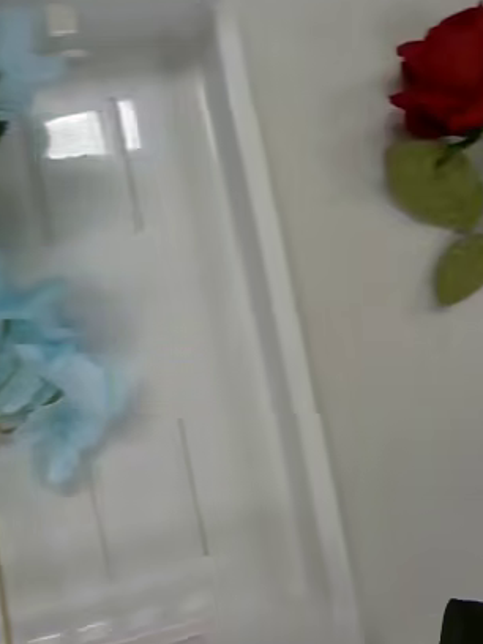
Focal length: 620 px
Along the camera's viewing axis, the point at 269,373 is 338 mm out.
The estimated depth of the point at 130,259 from the camera is 334 mm.
The real-world distance between the point at 130,259 and the point at 412,404 is approximately 185 mm.
